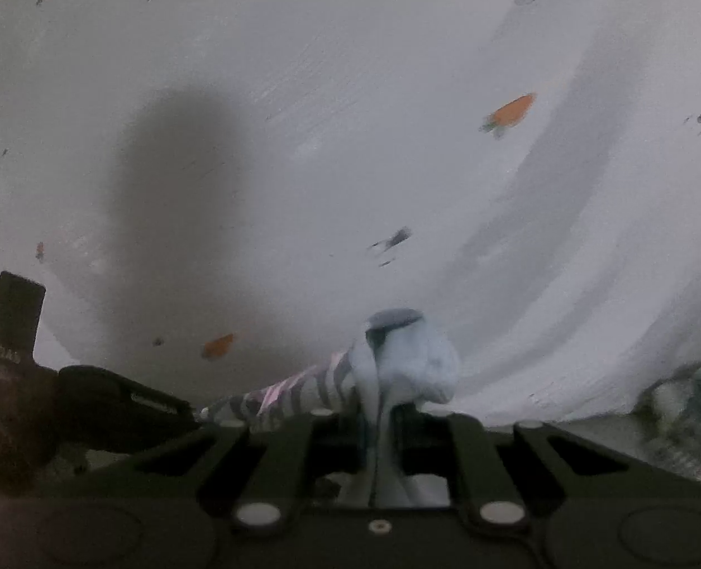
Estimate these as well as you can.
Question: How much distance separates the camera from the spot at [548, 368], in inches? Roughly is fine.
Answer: Relative to the camera, the spot at [548, 368] sits at a depth of 22 inches.

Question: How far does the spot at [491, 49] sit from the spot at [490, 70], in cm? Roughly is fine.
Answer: Going straight from the spot at [490, 70] to the spot at [491, 49] covers 3 centimetres.

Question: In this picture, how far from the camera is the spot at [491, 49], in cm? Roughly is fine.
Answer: The distance between the lens and the spot at [491, 49] is 49 centimetres.

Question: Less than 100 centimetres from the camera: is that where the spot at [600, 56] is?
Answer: yes

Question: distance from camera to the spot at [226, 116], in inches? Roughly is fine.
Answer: The distance between the lens and the spot at [226, 116] is 23 inches.

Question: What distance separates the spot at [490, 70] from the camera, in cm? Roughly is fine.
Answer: From the viewpoint of this photo, the spot at [490, 70] is 50 centimetres away.

